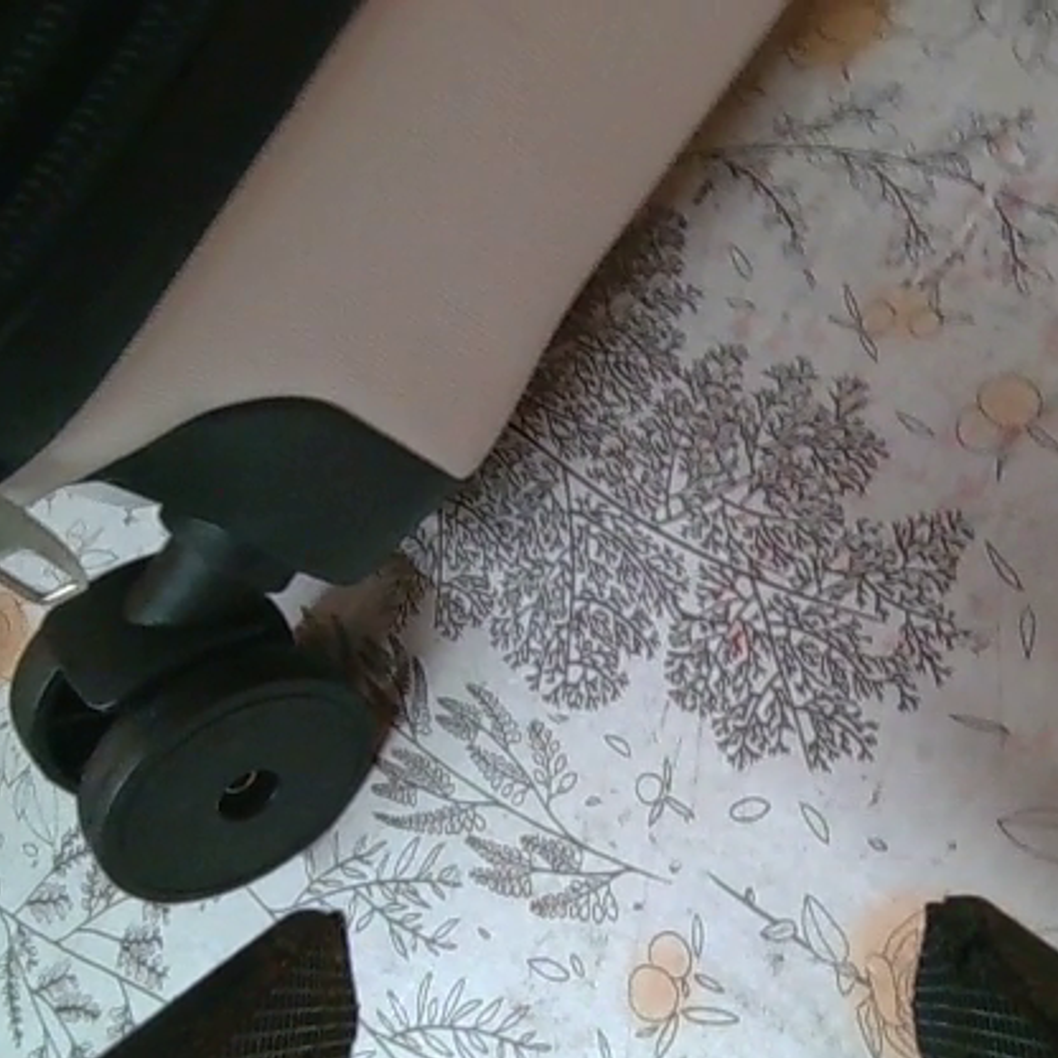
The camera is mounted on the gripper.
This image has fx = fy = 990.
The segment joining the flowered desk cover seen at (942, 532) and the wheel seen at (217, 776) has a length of 0.14 m.
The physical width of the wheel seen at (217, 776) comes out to 0.05 m.
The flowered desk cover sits 0.17 m from the camera.
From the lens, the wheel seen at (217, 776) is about 0.18 m away.
